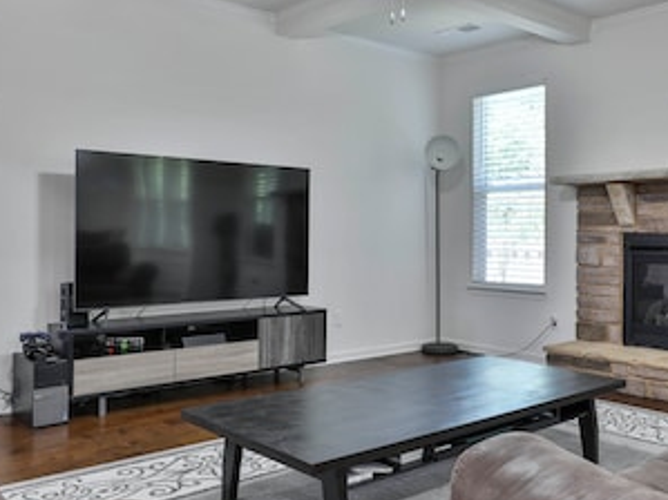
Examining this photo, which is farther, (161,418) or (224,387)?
(224,387)

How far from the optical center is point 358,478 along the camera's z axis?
113 inches

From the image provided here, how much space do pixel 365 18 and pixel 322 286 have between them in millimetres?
2119

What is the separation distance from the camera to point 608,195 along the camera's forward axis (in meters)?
5.09

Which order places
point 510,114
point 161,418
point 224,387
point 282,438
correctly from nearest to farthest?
point 282,438, point 161,418, point 224,387, point 510,114

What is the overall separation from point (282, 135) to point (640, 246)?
9.21 ft

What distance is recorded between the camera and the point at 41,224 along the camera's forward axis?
4487mm

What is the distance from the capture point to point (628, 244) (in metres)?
5.02

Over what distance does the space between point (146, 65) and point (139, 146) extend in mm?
547

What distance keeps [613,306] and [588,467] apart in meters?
4.04

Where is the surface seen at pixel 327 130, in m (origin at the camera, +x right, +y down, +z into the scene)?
(-0.04, -0.98, 5.72)

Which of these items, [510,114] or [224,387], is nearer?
[224,387]

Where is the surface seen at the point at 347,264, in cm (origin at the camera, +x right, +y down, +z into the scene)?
(13, 11, 588)

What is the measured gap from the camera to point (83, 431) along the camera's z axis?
12.9ft

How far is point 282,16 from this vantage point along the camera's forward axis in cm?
530

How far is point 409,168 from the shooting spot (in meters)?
6.29

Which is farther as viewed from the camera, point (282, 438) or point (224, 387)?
point (224, 387)

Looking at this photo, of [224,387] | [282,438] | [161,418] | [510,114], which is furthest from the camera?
[510,114]

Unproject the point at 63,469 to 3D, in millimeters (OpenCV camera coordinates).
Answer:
(-1186, 974, 3300)

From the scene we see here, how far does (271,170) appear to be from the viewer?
5124 millimetres

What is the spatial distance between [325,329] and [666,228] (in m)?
2.55

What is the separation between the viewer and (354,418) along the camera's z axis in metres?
2.62

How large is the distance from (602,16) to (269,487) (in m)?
4.24
